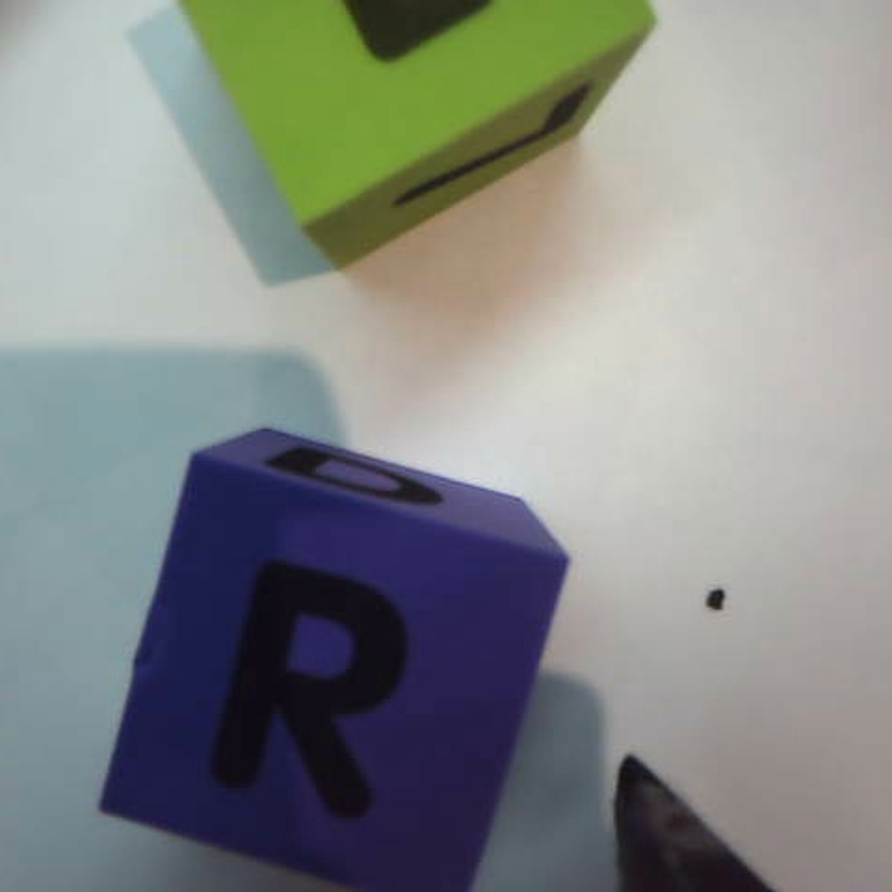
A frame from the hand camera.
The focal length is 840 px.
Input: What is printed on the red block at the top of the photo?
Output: The block at the top is green rather than red, and it bears black markings that are only partly in view.
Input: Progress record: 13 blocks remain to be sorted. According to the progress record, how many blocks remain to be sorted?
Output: The record states that 13 blocks remain to be sorted.
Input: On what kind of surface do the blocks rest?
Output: On a pale, whitish surface.
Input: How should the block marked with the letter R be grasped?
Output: Gently, by two opposite sides.
Input: How distant is the purple block @ <337, 658> from the gripper fingertips? A rough figure will do. Spell it out.
Output: two centimetres
